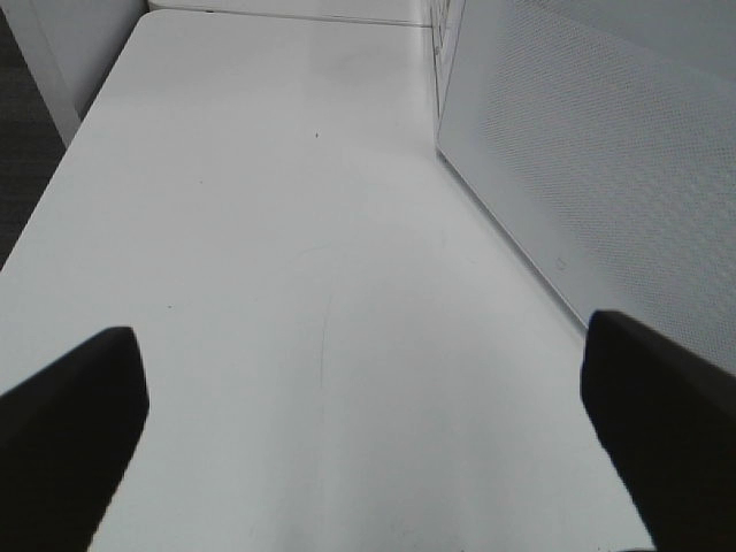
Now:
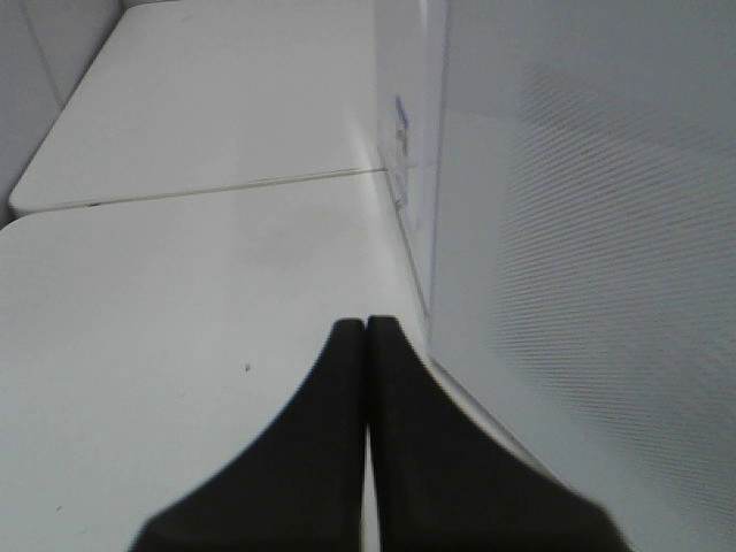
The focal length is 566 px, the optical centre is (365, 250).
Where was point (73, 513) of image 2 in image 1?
[208, 188]
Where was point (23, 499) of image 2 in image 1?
[178, 176]
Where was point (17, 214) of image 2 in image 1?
[152, 7]
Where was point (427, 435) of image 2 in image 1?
on the gripper
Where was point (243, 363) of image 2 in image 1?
[313, 134]
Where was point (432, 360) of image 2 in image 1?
[438, 152]
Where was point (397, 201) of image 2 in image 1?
[437, 49]
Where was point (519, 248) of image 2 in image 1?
[499, 69]
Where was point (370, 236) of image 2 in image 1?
[412, 72]
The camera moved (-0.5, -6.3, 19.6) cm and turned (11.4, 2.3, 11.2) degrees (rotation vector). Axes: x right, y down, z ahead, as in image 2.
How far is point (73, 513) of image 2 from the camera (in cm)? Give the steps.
In image 1: (208, 188)
Lens distortion: small
With the camera's turn undone = (208, 188) rotated by (-11.4, -2.3, -11.2) degrees = (185, 335)
Shift in y = 335 - 513 = -178 px
Pixels from centre = 335 - 250 = 85 px
Depth = (focal length · move down - pixels from centre · move ahead) / shift = (566 · (-6.3) - 85 · 19.6) / (-178) = (-3565.8 - 1666) / (-178) = -5231.8 / (-178) = 29.4 cm
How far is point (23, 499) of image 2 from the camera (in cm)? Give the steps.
In image 1: (178, 176)
Lens distortion: small
With the camera's turn undone = (178, 176) rotated by (-11.4, -2.3, -11.2) degrees = (153, 329)
Shift in y = 329 - 499 = -170 px
Pixels from centre = 329 - 250 = 79 px
Depth = (focal length · move down - pixels from centre · move ahead) / shift = (566 · (-6.3) - 79 · 19.6) / (-170) = (-3565.8 - 1548.4) / (-170) = -5114.2 / (-170) = 30.1 cm
